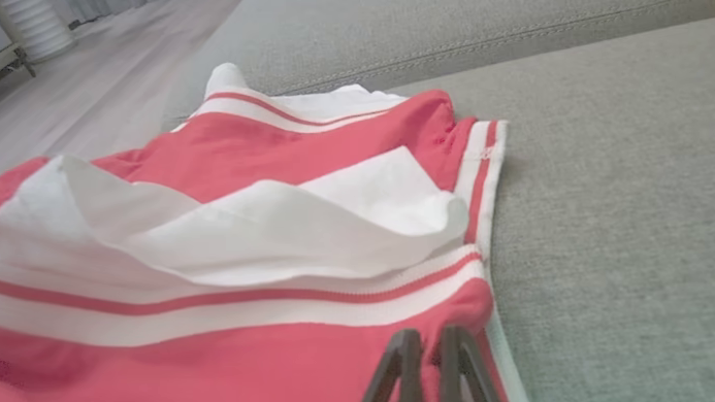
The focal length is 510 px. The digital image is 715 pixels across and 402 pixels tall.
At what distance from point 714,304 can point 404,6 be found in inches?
17.37

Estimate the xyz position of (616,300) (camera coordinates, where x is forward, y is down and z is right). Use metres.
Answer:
(0.120, 0.024, 0.066)

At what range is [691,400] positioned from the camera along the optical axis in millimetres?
94

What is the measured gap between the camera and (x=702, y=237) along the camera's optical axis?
0.129m

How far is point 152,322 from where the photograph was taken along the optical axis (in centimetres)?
14.4

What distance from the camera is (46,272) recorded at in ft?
0.490

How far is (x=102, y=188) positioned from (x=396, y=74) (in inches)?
13.72

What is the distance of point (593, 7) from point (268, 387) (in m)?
0.430

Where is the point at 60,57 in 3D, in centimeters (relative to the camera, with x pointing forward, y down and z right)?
(304.9, -73.1, -154.7)

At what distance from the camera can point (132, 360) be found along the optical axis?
14.0cm

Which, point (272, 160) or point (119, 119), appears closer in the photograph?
point (272, 160)

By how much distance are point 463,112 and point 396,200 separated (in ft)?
0.323

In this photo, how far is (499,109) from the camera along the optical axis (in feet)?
0.760

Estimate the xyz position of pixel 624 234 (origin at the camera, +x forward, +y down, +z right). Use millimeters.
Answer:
(139, 9, 77)

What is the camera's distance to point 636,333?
11.1 cm

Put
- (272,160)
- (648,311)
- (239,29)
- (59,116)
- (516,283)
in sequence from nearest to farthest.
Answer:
(648,311)
(516,283)
(272,160)
(239,29)
(59,116)

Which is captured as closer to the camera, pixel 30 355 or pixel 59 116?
pixel 30 355

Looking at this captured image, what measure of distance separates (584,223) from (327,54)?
0.385 m

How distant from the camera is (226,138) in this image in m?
0.239

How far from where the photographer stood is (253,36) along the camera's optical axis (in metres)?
0.568

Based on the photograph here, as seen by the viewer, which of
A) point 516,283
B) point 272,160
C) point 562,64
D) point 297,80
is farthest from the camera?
point 297,80

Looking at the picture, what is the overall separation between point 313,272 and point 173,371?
0.144 ft

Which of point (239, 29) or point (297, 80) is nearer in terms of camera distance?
point (297, 80)
